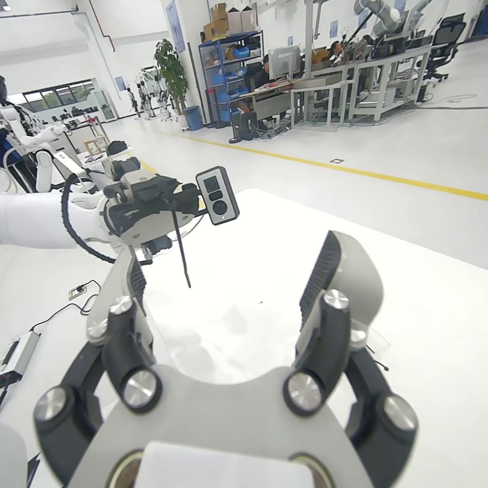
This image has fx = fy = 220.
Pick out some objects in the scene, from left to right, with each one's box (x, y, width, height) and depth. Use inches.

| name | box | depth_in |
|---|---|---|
| green potted plant | [154, 39, 34, 76] | 174.8 |
| blue trash bin | [183, 106, 20, 25] | 193.5 |
| blue metal shelf | [198, 31, 63, 17] | 155.6 |
| cardboard box | [204, 19, 25, 22] | 151.1 |
| cardboard box | [227, 8, 16, 27] | 151.5 |
| blue plastic bin | [233, 47, 17, 11] | 160.0 |
| cardboard box | [240, 7, 16, 25] | 154.4 |
| computer monitor | [268, 46, 33, 33] | 139.9 |
| metal workbench | [292, 45, 140, 85] | 118.8 |
| cardboard box | [311, 48, 18, 17] | 138.9 |
| black office chair | [424, 14, 42, 68] | 137.1 |

